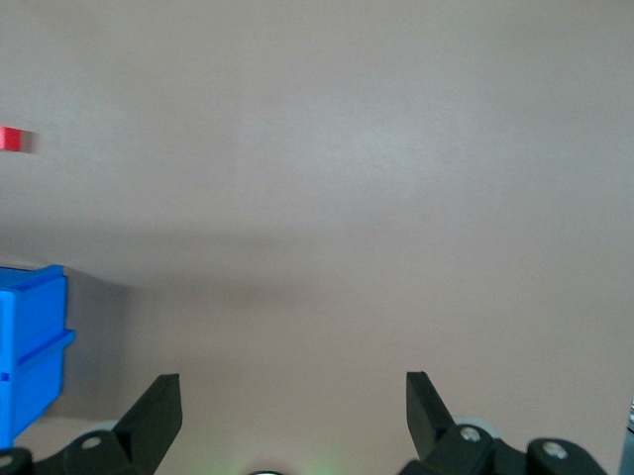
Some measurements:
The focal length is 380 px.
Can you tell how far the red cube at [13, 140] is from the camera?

61.6 centimeters

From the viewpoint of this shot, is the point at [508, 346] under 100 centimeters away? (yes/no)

yes

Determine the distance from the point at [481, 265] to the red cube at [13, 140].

81.4 centimeters

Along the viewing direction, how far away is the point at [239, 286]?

67.6 centimeters

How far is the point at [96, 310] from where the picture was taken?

67.7 centimeters

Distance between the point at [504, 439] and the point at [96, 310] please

79.7 centimeters

